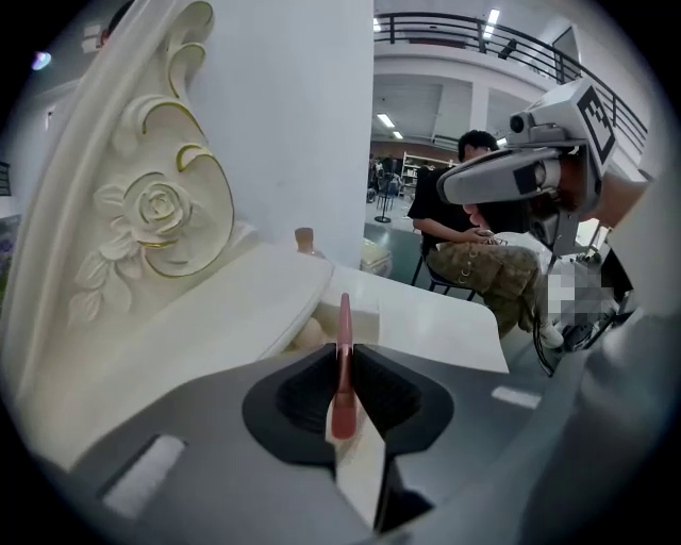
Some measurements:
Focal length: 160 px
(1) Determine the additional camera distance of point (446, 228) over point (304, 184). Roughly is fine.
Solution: 0.46 metres farther.
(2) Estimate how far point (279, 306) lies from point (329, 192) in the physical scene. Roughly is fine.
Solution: Roughly 0.39 metres in a straight line.
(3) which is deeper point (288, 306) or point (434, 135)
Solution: point (434, 135)
